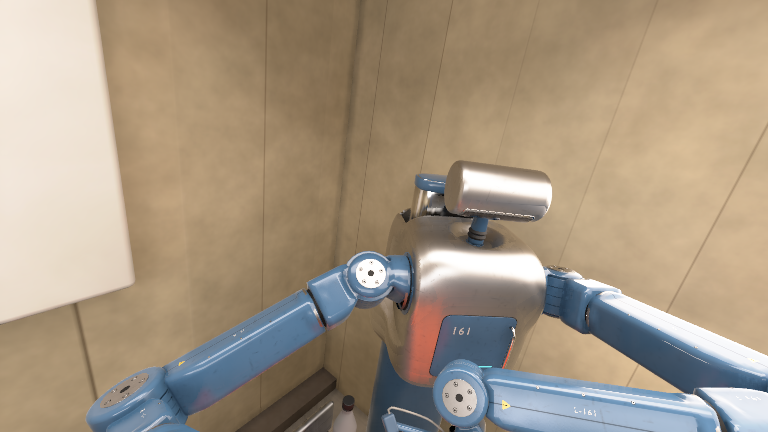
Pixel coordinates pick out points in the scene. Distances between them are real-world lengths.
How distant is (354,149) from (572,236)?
1000 millimetres

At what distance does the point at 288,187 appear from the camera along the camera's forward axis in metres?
1.374

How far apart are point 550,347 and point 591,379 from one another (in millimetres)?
149

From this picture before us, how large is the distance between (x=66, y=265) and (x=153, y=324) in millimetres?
430

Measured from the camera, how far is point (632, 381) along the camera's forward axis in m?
1.001

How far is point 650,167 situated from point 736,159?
6.41 inches

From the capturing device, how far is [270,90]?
116.8 cm

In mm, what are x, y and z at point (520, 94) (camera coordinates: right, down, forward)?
(456, -406, 1045)

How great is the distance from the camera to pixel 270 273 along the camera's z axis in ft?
4.753

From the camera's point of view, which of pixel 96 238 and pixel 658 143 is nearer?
pixel 96 238

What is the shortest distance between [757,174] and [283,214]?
150.3 centimetres

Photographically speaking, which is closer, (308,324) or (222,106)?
(308,324)

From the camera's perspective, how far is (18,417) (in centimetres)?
88.8

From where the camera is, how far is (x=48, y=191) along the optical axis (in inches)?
27.50

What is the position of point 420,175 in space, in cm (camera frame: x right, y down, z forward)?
(10.2, -11.3, 87.5)

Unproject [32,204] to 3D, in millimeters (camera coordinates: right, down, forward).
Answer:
(-770, -25, 685)

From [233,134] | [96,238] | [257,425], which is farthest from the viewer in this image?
[257,425]

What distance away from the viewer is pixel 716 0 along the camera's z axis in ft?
2.460

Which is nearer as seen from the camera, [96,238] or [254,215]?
[96,238]

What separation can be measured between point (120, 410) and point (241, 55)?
3.327ft

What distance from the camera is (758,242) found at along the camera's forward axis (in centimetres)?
78.0

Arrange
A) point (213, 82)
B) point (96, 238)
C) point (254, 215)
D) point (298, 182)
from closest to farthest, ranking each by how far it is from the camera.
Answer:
point (96, 238)
point (213, 82)
point (254, 215)
point (298, 182)

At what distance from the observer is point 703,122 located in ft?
2.625
